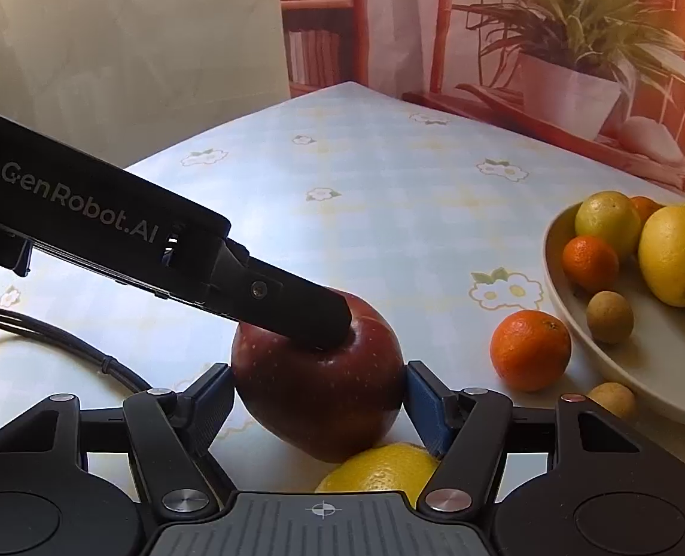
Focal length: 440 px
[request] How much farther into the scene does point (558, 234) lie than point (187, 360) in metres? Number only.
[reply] 0.034
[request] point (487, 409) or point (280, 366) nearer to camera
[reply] point (487, 409)
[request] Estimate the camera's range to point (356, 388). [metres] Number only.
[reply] 0.121
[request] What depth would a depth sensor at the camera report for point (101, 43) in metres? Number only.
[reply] 0.784
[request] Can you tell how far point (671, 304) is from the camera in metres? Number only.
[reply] 0.208
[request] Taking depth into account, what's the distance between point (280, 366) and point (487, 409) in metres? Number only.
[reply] 0.058
